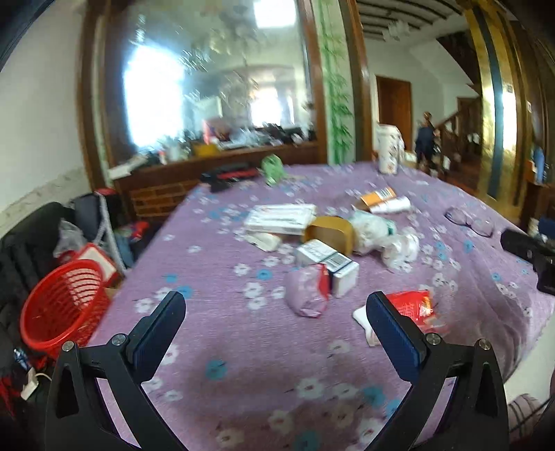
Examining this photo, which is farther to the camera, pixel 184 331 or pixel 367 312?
pixel 184 331

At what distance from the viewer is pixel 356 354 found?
6.57 inches

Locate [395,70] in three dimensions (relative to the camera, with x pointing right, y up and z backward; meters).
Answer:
(2.732, 3.669, -3.247)

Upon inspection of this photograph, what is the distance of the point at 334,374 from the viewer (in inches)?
5.96

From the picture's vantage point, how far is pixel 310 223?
0.28 m

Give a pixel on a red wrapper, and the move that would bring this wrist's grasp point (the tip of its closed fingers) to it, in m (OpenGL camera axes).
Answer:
[415,308], offset (0.148, -0.048, -0.050)

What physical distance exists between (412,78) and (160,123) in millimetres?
5374

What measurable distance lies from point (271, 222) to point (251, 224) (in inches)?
1.38

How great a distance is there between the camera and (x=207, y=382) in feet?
0.50

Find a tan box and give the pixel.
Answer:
(330,232)

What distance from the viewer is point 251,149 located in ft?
3.08

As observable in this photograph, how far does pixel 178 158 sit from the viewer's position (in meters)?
1.02

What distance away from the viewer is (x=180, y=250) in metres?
0.36

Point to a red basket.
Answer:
(62,305)

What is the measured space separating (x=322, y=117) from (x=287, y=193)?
23.29 inches

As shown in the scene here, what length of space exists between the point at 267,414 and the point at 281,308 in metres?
0.12

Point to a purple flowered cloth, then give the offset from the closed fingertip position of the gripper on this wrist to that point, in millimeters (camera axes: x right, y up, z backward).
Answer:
(264, 364), offset (-11, -89, -39)

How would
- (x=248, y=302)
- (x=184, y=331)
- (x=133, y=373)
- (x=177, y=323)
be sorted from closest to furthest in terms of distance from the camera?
(x=133, y=373) → (x=177, y=323) → (x=184, y=331) → (x=248, y=302)

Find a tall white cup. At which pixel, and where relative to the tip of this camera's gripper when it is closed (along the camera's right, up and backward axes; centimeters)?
[387, 149], offset (40.4, 33.2, -52.9)

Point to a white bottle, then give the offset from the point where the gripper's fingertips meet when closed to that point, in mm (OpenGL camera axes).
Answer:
(394, 205), offset (261, 91, -286)

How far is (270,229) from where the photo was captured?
1.112 feet

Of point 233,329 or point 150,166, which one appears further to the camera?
point 150,166

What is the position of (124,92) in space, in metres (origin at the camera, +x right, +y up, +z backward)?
(-1.014, 0.928, -0.923)
